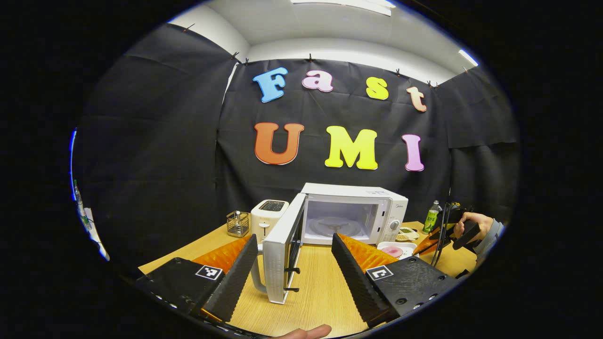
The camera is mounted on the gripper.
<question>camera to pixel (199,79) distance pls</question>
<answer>around 58.6 cm</answer>
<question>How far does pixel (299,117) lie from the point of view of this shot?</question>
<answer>around 87.2 cm</answer>
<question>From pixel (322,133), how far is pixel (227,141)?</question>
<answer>around 58.7 cm</answer>
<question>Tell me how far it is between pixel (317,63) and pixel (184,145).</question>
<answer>around 107.8 cm</answer>
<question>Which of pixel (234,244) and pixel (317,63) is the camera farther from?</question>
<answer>pixel (317,63)</answer>
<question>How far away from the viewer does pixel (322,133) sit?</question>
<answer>around 87.0 cm</answer>
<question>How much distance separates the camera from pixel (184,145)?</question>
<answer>around 61.4 cm</answer>
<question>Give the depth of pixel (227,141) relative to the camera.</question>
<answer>around 84.5 cm</answer>
